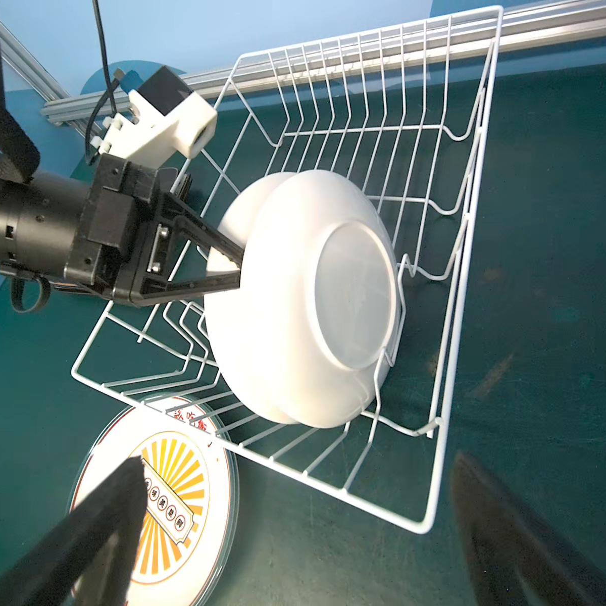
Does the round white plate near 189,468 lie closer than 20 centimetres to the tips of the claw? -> no
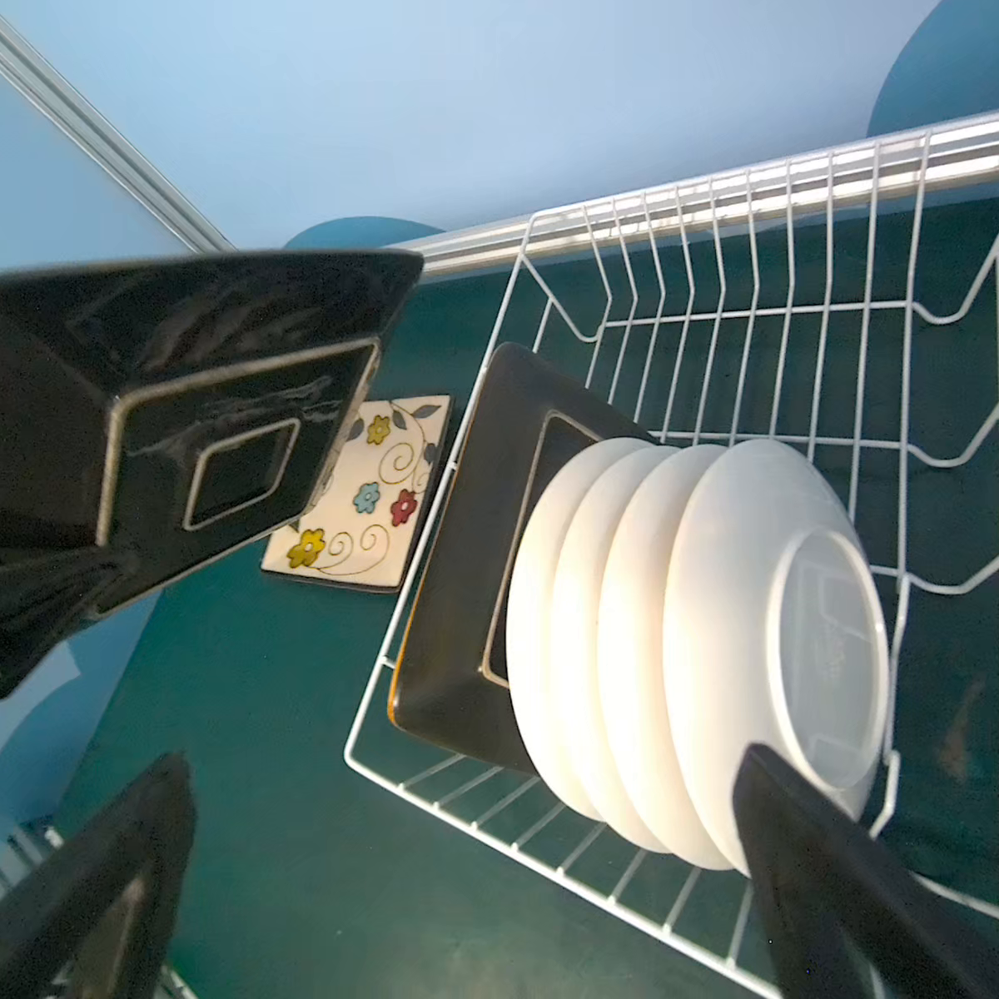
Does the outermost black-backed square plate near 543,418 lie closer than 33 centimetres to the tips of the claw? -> yes
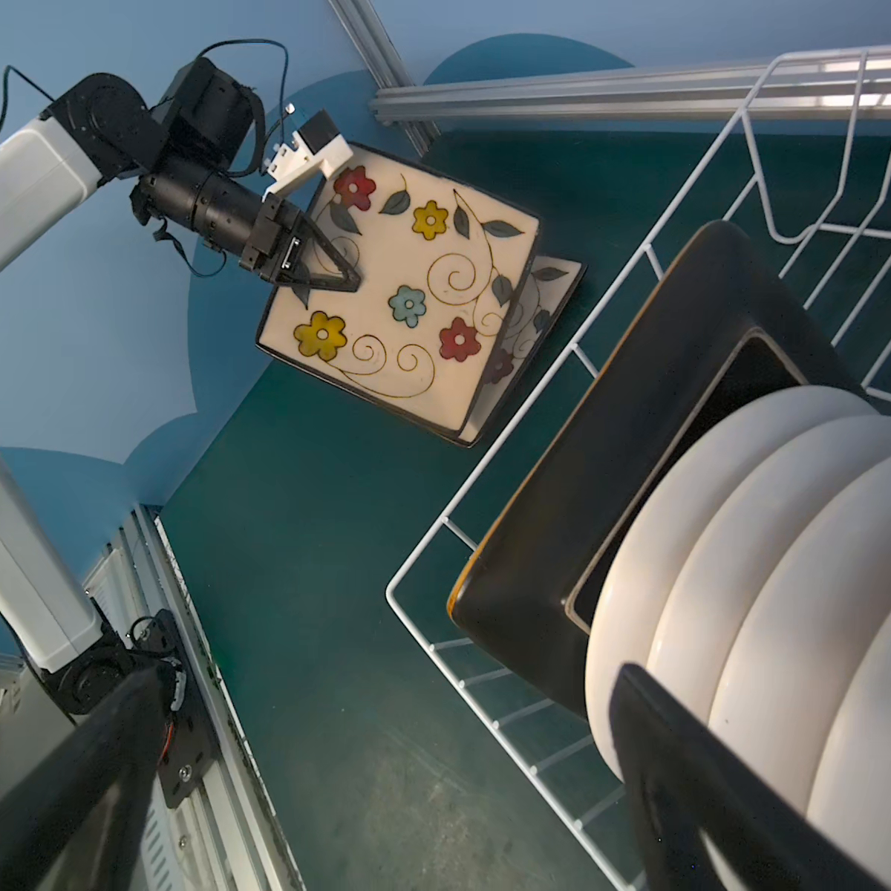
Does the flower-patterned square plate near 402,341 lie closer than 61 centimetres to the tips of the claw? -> yes
